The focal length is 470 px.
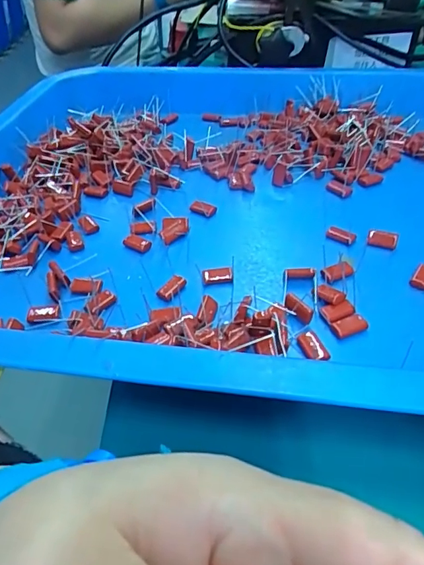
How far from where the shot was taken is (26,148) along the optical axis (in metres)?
0.337

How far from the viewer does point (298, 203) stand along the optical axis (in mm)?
300

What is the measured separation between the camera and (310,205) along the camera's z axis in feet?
0.970

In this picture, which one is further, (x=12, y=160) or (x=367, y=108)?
(x=367, y=108)

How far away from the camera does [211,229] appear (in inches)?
11.21

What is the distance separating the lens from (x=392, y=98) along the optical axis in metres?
0.384

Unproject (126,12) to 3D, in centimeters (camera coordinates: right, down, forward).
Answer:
(-15.0, -47.2, 80.6)

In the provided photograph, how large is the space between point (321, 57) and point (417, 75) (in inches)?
3.70

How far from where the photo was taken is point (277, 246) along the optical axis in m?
0.269

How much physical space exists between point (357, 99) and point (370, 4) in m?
0.112

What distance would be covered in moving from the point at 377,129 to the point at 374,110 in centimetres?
4.6

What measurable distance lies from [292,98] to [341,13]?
0.106 m

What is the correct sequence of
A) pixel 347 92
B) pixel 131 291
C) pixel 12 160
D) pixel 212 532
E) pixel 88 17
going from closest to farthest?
pixel 212 532, pixel 131 291, pixel 12 160, pixel 347 92, pixel 88 17

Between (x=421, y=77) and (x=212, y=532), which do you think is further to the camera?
(x=421, y=77)

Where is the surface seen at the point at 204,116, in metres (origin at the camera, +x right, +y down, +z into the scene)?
(-0.007, -0.147, 0.411)

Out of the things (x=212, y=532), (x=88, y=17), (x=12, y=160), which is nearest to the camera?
(x=212, y=532)

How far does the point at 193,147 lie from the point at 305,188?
91mm

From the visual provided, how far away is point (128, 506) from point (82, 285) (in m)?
0.165

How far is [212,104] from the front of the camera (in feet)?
1.341

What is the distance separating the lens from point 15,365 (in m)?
0.173

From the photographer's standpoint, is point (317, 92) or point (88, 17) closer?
point (317, 92)

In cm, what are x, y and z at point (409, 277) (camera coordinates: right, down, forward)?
(10.1, -0.3, 24.3)

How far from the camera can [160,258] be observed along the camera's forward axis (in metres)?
0.263
